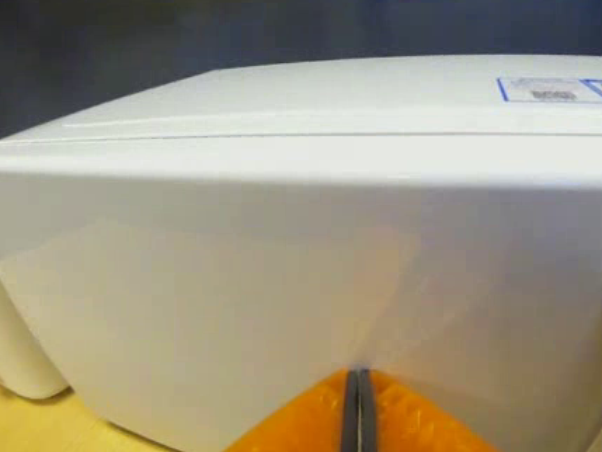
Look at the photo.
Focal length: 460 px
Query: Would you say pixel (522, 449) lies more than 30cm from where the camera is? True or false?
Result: false
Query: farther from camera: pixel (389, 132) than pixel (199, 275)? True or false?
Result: false
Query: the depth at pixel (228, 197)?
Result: 12.1cm
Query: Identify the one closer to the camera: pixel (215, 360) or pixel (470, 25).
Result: pixel (215, 360)
